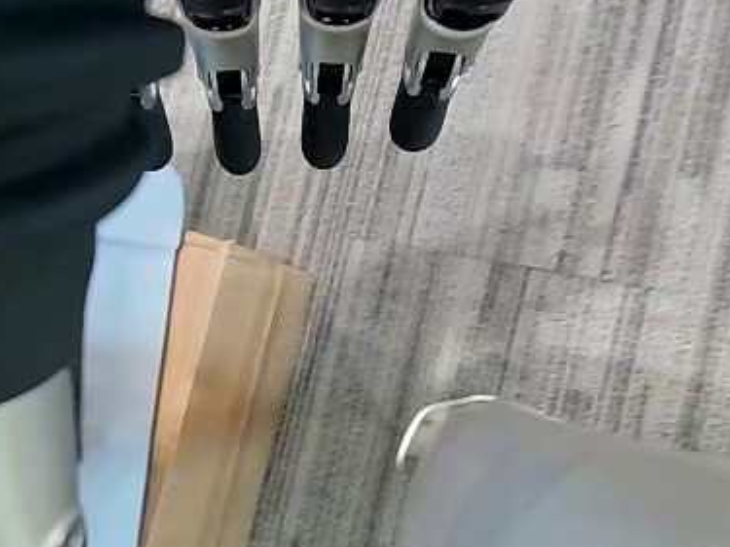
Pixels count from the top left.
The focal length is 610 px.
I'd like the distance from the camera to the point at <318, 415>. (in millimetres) 607mm.
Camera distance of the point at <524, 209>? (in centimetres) 57.1cm.
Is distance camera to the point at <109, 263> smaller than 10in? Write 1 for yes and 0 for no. 0
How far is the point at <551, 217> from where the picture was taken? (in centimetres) 56.2cm.
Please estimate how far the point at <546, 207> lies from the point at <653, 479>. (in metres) 0.389m.
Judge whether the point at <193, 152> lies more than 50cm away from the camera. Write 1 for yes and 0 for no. 1
